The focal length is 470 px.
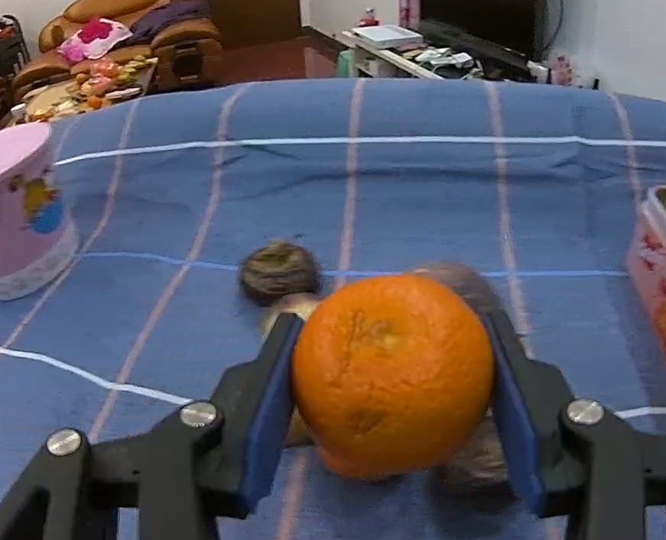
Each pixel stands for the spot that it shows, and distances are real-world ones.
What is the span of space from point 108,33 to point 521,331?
348.9 centimetres

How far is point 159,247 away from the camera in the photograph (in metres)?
0.280

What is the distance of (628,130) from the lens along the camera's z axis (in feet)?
0.820

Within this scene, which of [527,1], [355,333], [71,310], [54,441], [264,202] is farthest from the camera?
[527,1]

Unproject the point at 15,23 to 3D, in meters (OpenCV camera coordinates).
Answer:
(-2.750, -1.892, 2.847)

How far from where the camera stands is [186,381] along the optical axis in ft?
0.654

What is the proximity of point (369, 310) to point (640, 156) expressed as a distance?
0.249 meters

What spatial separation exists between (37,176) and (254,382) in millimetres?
230

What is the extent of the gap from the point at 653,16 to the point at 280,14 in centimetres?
363.8

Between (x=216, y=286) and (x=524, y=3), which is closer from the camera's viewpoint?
(x=216, y=286)

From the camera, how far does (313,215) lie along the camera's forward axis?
0.913 ft

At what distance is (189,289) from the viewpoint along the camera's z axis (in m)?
0.248

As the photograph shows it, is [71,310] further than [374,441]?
Yes

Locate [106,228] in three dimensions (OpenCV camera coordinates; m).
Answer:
(-0.161, -0.024, 0.304)

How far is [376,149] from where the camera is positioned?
0.279 meters

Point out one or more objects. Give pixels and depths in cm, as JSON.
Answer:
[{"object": "blue checked tablecloth", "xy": [404, 189], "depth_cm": 27.3}, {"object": "pink cartoon-printed mug", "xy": [3, 211], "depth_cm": 22.2}, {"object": "large round orange", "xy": [393, 372], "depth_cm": 9.0}]

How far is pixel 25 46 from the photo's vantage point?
3075 mm

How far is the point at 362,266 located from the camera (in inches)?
9.95
